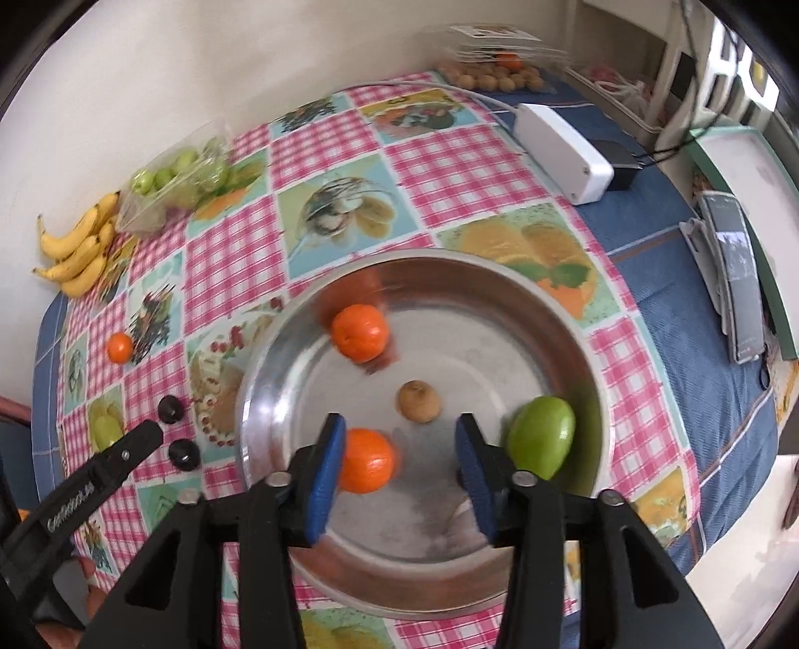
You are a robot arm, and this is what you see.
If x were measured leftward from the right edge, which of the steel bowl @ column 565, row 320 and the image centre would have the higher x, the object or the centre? The centre.
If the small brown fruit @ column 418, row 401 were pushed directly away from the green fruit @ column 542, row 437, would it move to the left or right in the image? Left.
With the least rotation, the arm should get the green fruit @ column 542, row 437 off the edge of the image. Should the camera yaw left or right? Left.
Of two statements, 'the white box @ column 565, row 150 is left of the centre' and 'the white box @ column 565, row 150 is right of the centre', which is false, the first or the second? The first.
